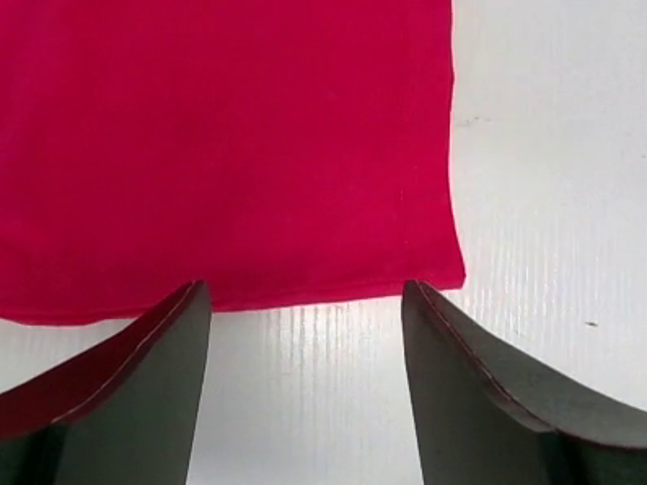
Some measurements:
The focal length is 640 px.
what depth is the spot at 569,353 at
Measure in cm. A rough figure will do. -> That's 28 cm.
Could you tell me how far apart the spot at 587,209 and the spot at 569,353 really are? Measure in cm. A rough figure will do. -> It's about 6 cm.
What's the spatial distance between the spot at 15,324 and the spot at 82,282? Measure in cm. A rough figure will do. -> About 3 cm, straight-line.
Say the depth of the spot at 631,241. Measure in cm. A rough figure will do. -> Estimated at 29 cm.
